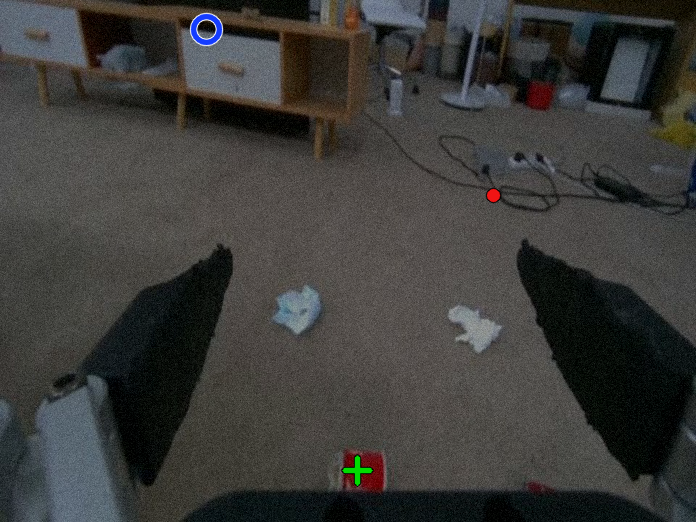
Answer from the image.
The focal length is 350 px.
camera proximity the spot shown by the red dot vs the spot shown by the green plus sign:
the spot shown by the green plus sign
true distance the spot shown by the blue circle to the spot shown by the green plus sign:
1.50 m
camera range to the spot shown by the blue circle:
1.48 m
